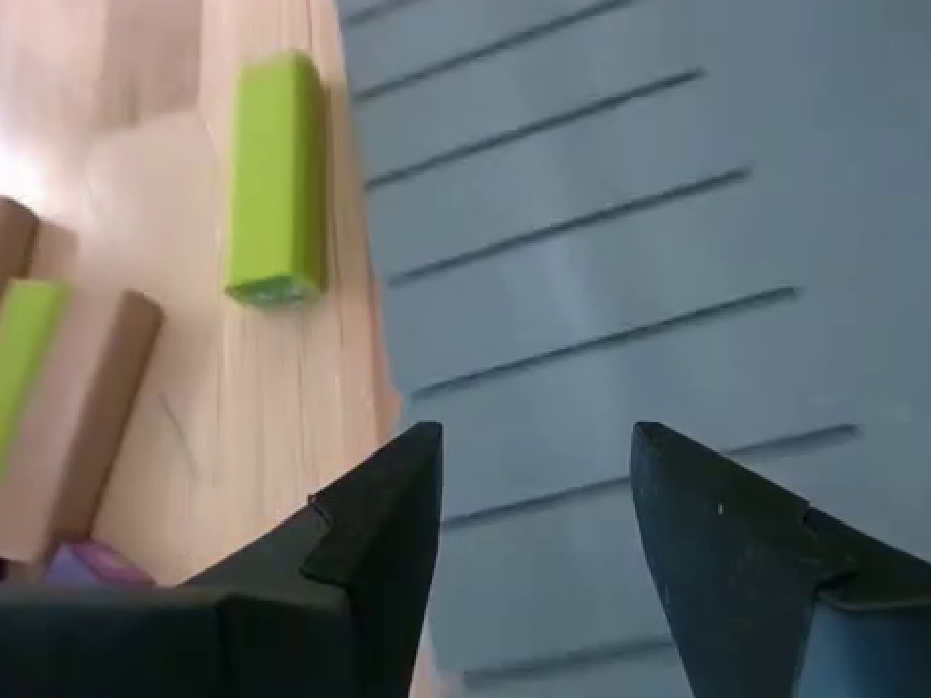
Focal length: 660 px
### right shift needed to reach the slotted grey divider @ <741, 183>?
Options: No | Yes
Yes

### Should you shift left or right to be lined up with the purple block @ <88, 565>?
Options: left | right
left

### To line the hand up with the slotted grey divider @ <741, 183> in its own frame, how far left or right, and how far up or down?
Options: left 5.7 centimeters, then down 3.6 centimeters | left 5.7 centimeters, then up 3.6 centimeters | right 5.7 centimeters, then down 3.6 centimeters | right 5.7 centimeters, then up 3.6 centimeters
right 5.7 centimeters, then up 3.6 centimeters

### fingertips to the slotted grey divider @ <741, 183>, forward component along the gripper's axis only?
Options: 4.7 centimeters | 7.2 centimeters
7.2 centimeters

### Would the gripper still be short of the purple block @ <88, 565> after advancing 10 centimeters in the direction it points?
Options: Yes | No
No

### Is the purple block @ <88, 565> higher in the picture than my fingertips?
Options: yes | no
no

